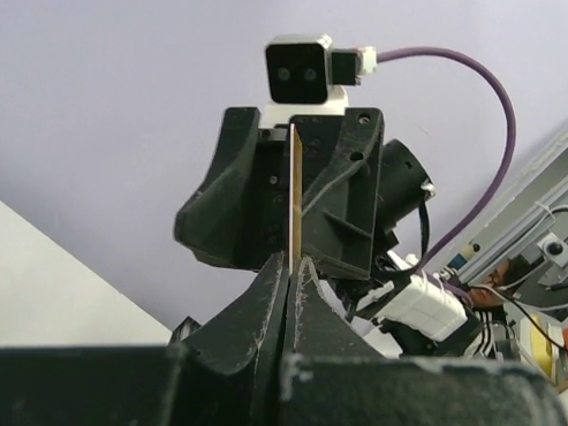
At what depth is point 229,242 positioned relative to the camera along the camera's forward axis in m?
0.251

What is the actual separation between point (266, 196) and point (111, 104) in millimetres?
515

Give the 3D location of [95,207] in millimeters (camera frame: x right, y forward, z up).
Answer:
(-307, 752, 8)

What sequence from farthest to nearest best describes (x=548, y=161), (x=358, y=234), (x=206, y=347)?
1. (x=548, y=161)
2. (x=358, y=234)
3. (x=206, y=347)

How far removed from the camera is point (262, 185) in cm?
28.3

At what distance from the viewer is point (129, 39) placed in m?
0.673

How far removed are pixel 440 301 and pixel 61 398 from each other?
498 mm

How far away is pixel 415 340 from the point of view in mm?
555

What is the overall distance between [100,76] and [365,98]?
0.410 metres

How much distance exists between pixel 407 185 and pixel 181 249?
531mm

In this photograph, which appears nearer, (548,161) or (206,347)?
(206,347)

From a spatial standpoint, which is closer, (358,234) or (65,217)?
(358,234)

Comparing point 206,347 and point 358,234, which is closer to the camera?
point 206,347

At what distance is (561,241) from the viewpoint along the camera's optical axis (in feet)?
2.642

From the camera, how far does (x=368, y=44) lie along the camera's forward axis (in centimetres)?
71.2

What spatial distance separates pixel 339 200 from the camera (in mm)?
242

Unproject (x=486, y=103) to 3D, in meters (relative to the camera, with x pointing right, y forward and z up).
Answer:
(0.349, 0.761, 0.190)

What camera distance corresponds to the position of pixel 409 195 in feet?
1.122

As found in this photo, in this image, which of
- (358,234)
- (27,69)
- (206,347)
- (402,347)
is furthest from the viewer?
(27,69)

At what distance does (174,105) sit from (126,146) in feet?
0.333

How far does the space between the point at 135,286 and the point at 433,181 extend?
0.560 meters

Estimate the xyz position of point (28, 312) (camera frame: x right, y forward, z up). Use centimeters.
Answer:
(-32.0, 57.8, -12.5)

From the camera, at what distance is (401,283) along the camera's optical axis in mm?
405
